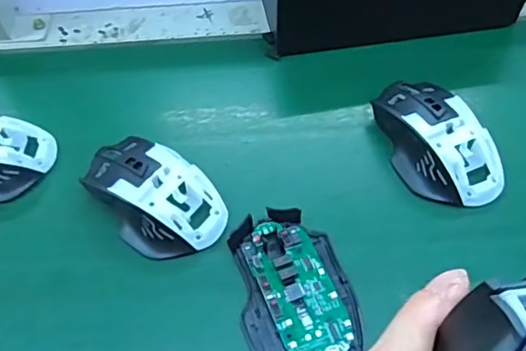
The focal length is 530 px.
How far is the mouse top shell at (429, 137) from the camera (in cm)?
40.6
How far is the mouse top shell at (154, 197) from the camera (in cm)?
39.2
